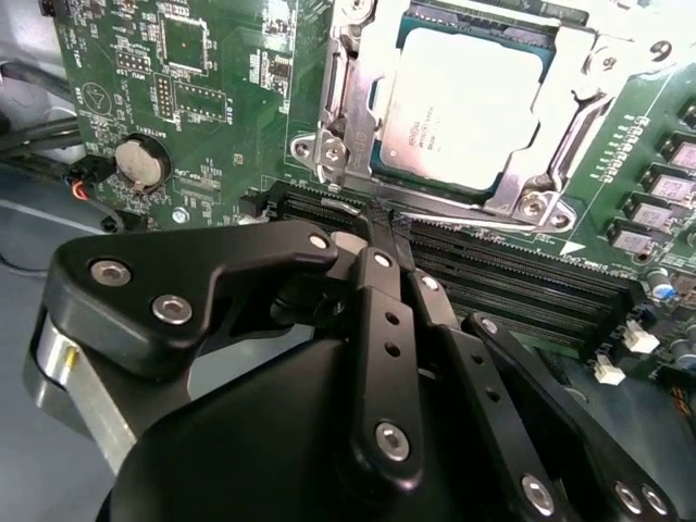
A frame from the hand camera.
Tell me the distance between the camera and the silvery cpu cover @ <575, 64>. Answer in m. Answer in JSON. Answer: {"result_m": 0.115}
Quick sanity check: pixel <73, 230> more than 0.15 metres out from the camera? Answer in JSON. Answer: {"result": true}
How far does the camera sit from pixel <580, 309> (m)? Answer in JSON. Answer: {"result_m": 0.165}
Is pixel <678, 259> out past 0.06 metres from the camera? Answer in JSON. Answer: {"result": true}
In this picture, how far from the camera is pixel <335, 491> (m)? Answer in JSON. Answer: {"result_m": 0.060}
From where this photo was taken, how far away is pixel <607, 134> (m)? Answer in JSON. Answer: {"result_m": 0.129}
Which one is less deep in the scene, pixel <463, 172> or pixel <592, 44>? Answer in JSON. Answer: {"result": "pixel <592, 44>"}
